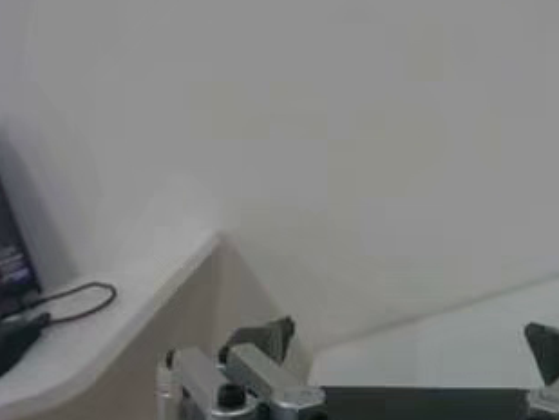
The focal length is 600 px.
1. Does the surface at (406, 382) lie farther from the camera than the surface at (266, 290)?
nope
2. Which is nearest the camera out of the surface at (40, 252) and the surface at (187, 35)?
the surface at (187, 35)
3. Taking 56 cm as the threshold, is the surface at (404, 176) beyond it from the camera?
yep
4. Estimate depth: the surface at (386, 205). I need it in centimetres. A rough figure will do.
approximately 74 cm
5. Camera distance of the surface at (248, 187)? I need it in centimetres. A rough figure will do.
approximately 78 cm
